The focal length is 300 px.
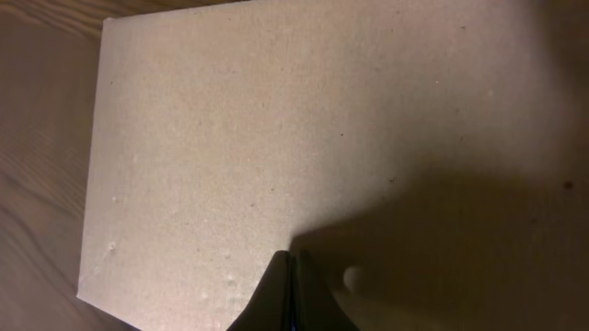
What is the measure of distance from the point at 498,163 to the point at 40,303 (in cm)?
45.3

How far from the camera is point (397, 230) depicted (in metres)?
0.08

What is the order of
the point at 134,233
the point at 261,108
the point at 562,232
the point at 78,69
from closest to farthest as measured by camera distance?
the point at 562,232, the point at 261,108, the point at 134,233, the point at 78,69

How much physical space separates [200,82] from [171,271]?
0.07 m

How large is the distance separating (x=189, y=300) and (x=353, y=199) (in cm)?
7.4

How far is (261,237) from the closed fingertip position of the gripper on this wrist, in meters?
0.01

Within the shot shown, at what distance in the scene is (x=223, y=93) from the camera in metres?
0.11

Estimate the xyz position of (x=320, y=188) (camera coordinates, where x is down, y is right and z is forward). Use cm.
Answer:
(0.8, 0.9, 9.3)

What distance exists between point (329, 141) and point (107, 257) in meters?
0.11

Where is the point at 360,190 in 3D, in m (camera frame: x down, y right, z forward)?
(0.008, 0.020, 0.087)

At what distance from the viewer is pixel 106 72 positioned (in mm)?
136

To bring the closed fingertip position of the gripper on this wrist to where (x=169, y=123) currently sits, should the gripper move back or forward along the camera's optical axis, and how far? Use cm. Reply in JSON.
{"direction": "forward", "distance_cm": 2.4}

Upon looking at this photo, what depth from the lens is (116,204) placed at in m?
0.13

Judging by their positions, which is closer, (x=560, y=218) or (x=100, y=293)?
(x=560, y=218)

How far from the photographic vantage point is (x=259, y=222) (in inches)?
3.96

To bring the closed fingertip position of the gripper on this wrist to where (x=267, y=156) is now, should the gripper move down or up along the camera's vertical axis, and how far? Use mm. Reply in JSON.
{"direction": "up", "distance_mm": 37}

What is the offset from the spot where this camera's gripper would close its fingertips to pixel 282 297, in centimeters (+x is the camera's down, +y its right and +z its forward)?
(-0.6, -0.2, -3.0)

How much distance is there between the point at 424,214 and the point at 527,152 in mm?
28

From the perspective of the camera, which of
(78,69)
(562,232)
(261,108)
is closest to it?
(562,232)

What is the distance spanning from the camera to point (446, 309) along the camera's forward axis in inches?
3.04

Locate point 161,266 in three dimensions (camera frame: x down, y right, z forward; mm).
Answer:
(41, -52, 118)

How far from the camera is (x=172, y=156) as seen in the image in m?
0.12

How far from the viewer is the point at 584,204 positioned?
0.07 metres

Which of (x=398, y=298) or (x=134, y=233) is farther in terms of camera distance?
(x=134, y=233)

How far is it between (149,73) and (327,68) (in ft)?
0.26

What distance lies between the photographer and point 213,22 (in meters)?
0.11

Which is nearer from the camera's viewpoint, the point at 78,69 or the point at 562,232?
the point at 562,232
